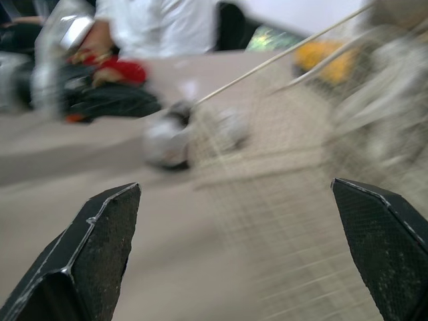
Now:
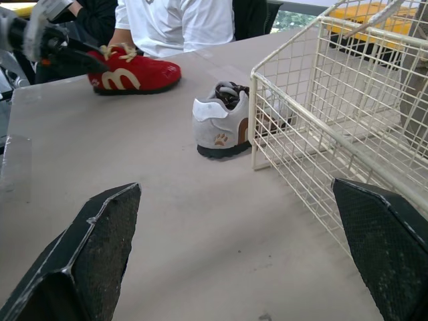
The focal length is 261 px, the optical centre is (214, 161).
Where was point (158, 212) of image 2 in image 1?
hidden
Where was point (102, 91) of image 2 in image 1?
hidden
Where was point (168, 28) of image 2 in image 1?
[146, 28]
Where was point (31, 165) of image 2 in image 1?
out of view
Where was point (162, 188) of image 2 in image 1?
hidden
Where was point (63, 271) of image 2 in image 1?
on the gripper
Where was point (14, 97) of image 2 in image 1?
out of view
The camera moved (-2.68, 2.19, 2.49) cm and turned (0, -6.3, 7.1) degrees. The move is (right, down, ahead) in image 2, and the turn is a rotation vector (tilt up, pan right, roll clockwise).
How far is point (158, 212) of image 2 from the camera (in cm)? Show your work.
Match in image 1: hidden, so can't triangulate
Depth: about 23.7 cm
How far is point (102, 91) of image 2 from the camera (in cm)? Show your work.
Match in image 1: hidden, so can't triangulate
Depth: about 46.4 cm
